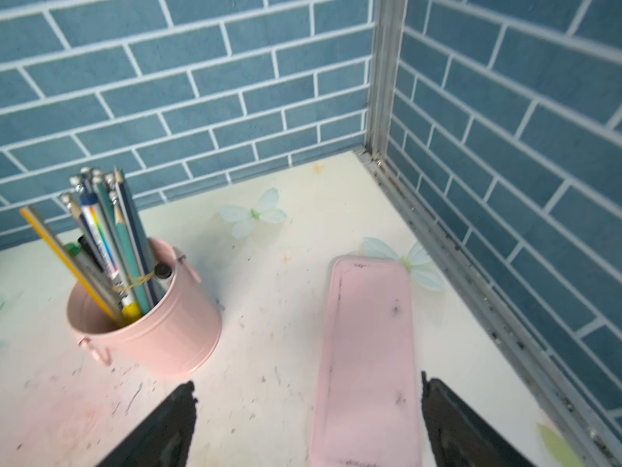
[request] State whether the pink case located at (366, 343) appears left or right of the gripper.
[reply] Right.
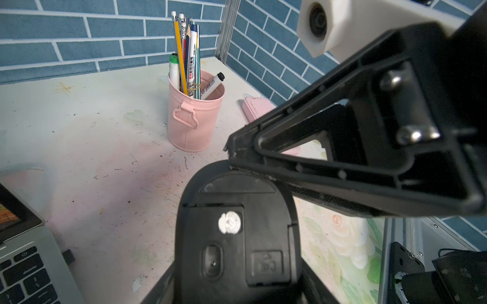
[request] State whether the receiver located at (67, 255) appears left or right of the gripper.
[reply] Left.
